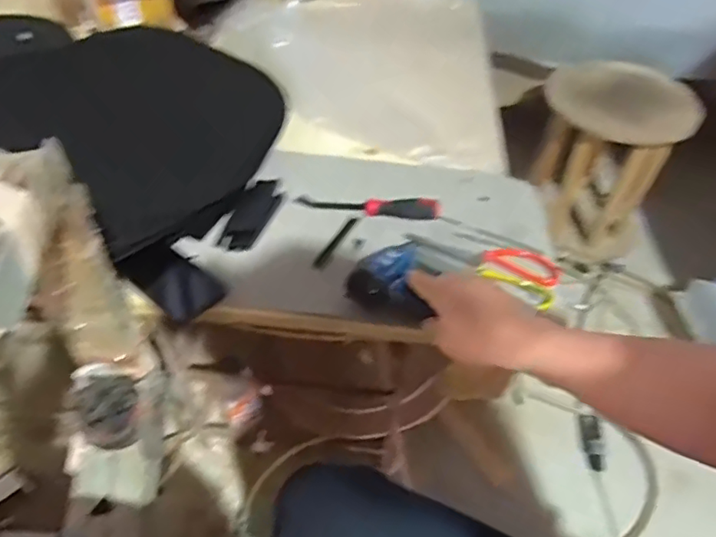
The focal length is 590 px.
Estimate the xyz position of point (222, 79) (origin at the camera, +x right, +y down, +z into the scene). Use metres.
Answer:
(-0.243, -0.340, 1.046)

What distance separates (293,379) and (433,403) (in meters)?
0.247

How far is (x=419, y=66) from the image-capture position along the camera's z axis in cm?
129.0

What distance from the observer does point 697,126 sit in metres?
1.082

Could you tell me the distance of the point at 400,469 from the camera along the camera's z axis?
105.2 centimetres

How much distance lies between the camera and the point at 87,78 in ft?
3.439

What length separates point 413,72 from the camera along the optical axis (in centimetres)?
130.9

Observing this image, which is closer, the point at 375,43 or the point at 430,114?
the point at 430,114

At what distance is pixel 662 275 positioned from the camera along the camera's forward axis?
1.508 meters

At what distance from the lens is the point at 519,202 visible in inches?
35.18

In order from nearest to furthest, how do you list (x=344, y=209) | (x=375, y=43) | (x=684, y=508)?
(x=344, y=209), (x=684, y=508), (x=375, y=43)

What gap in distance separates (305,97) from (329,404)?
0.538 metres

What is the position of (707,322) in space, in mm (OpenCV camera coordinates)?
(682, 106, 1169)

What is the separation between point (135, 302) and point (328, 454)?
51.2 centimetres

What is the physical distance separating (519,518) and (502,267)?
51.9cm

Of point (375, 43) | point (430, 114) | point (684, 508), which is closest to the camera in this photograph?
point (430, 114)

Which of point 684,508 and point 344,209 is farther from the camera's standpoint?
point 684,508

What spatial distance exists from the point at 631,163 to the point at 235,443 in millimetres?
975

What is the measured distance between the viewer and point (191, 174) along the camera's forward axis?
1.030 metres

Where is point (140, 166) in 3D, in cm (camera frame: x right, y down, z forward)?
(-39.2, -18.4, 104.0)

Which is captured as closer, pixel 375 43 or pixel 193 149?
pixel 193 149

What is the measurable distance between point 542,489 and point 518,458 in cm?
6.5

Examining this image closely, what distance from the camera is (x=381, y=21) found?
49.79 inches
